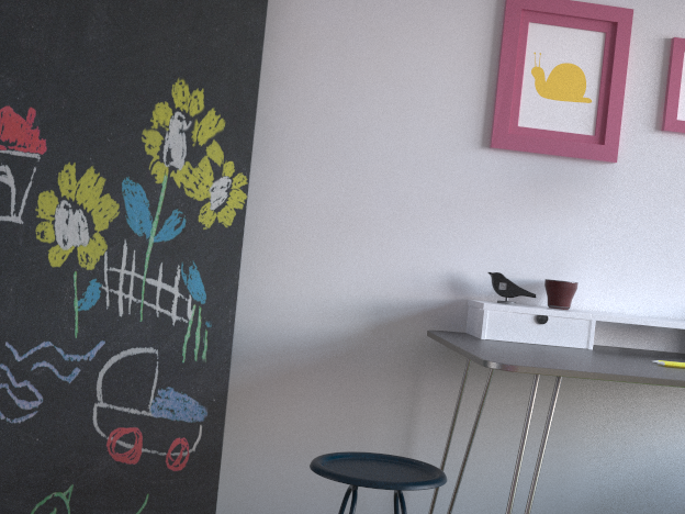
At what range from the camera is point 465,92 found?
2.75m

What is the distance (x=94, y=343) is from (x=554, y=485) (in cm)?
135

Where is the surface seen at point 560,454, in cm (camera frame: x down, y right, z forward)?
(57, 63, 278)

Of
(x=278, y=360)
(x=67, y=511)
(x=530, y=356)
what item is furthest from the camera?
(x=278, y=360)

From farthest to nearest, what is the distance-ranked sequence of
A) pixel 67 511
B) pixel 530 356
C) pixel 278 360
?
pixel 278 360
pixel 67 511
pixel 530 356

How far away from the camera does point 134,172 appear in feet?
8.38

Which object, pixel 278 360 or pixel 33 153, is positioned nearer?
pixel 33 153

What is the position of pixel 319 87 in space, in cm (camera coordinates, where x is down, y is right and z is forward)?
(-47, -6, 271)

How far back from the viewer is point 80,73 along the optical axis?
256 cm

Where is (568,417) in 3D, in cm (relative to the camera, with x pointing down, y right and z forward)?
(47, 65, 278)

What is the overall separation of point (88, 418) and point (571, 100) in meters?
1.58

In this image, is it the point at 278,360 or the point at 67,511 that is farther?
the point at 278,360

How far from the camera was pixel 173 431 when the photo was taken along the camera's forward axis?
8.23 ft

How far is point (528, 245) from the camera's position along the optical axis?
9.08 feet

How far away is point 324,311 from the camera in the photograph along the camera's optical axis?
2722 mm

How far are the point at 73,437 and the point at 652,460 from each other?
5.35ft

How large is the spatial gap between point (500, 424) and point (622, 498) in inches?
17.0

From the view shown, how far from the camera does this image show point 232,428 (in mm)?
2705

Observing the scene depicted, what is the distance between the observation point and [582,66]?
9.08 ft

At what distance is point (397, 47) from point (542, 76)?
1.38 ft

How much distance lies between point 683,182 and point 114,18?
5.43ft

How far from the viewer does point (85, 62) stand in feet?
8.42

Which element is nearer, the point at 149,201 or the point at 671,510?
the point at 149,201
